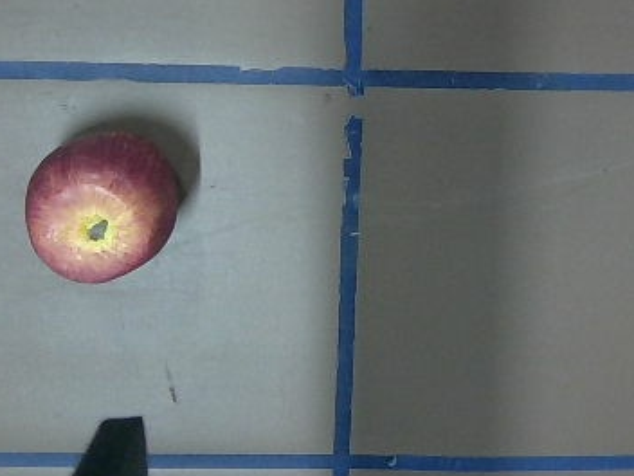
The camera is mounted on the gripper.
What direction, left or right, puts the gripper in line with the red apple?
left
What's the approach-axis offset to the red apple from the fingertips? Report lengths in cm.
24.8cm
